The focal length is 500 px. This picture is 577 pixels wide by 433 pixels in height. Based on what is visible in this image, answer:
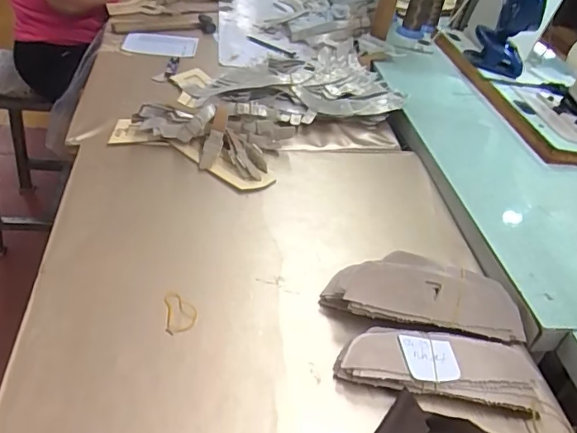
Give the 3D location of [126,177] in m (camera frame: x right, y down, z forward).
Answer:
(-0.224, -0.054, 0.692)

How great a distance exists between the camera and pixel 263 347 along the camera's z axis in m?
0.507

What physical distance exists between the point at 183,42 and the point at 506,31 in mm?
653

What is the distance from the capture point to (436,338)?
1.696 feet

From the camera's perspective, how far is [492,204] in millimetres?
1120

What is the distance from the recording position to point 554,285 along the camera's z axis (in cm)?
58.9

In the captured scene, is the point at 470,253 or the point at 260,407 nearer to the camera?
the point at 260,407

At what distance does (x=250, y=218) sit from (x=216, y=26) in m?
0.632

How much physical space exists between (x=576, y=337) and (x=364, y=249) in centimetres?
24.9

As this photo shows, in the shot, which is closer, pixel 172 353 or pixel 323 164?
pixel 172 353

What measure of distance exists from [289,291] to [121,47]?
2.251 feet

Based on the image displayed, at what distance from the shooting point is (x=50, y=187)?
1636mm

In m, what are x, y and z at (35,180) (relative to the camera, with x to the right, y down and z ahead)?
(-0.825, -0.117, 1.636)

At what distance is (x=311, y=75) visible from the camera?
0.862 m

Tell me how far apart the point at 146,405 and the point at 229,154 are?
379mm

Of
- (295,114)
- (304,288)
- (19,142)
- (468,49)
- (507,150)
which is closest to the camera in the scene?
(304,288)

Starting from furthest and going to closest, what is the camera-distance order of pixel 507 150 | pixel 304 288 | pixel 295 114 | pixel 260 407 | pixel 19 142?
1. pixel 19 142
2. pixel 507 150
3. pixel 295 114
4. pixel 304 288
5. pixel 260 407

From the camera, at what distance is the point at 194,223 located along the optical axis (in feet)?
2.074

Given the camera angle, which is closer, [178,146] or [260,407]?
[260,407]

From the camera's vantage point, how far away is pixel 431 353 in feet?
1.625

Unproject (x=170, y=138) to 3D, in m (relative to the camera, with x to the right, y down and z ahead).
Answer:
(-0.173, -0.115, 0.739)

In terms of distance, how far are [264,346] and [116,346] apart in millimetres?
143

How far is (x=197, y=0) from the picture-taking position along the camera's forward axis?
120.7 cm
